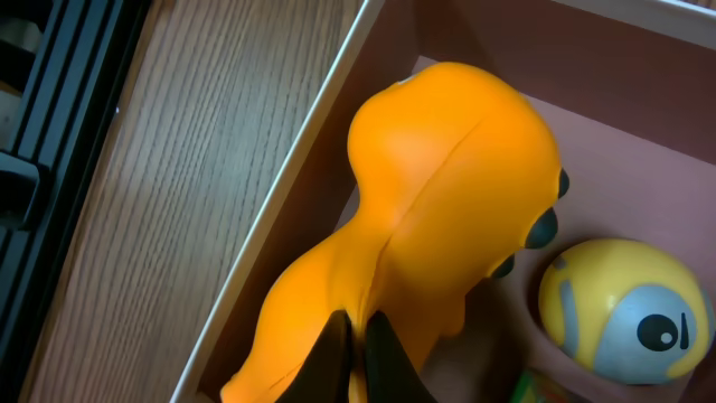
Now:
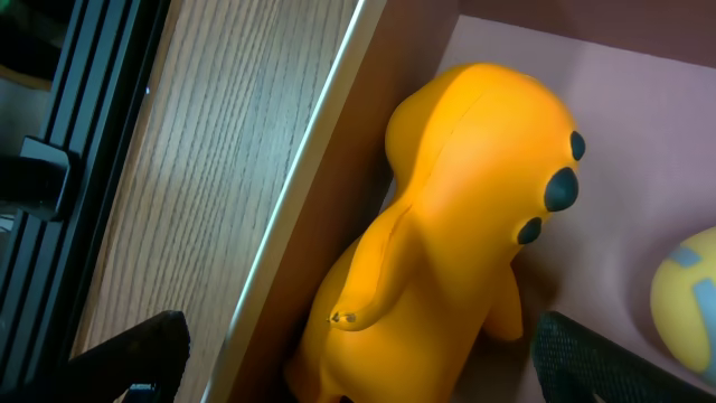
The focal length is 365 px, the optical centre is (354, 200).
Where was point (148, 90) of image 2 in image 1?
[117, 112]
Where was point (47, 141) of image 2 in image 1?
[15, 154]
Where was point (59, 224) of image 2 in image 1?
[27, 233]
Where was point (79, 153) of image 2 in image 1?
[49, 167]
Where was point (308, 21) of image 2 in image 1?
[268, 59]
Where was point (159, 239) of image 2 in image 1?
[126, 247]
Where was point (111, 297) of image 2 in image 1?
[76, 301]
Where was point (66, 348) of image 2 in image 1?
[27, 352]
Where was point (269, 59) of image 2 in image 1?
[233, 90]
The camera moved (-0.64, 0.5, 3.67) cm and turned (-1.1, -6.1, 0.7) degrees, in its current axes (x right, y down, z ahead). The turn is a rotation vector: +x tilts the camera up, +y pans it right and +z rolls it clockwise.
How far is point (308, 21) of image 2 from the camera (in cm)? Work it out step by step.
Same point in image 1: (268, 59)
Lens distortion: small
With the camera's turn undone = (268, 59) rotated by (1.1, 6.1, -0.7) degrees = (306, 55)
Parallax in y = 55 - 21 = 34 px
Pixels from centre = 55 - 200 = -145 px
Depth = (focal length * move down - pixels from centre * move ahead) / parallax = (365 * 0.5 - (-145) * 3.67) / 34 = (182.5 - (-532.15)) / 34 = 714.65 / 34 = 21.0 cm
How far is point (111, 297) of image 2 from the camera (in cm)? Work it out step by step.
Same point in image 1: (76, 301)
Lens distortion: small
With the camera's turn undone = (76, 301) rotated by (1.1, 6.1, -0.7) degrees = (135, 290)
Parallax in x = 135 - 111 = 24 px
Pixels from centre = 135 - 354 = -219 px
Depth = (focal length * move right - pixels from centre * move ahead) / parallax = (365 * (-0.64) - (-219) * 3.67) / 24 = (-233.6 - (-803.73)) / 24 = 570.13 / 24 = 23.8 cm
